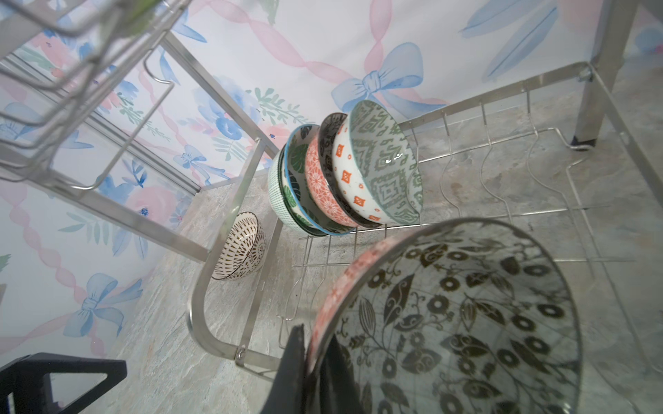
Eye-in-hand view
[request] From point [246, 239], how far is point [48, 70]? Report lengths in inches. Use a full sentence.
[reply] The segment joining point [246, 239] and point [48, 70] has a length of 23.7 inches.
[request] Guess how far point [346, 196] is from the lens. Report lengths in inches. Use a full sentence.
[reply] The camera sees point [346, 196] at a depth of 8.1 inches.
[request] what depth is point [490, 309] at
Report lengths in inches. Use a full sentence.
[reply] In this image, the depth of point [490, 309] is roughly 4.5 inches.
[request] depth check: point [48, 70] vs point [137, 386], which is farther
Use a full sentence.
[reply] Comparing how far point [48, 70] and point [137, 386] are from the camera, the farther is point [48, 70].
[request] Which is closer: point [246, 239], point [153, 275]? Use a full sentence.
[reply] Looking at point [246, 239] and point [153, 275], the camera sits closer to point [246, 239].
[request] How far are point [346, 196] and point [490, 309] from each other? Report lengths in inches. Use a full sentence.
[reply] The 3D distance between point [346, 196] and point [490, 309] comes to 4.8 inches.
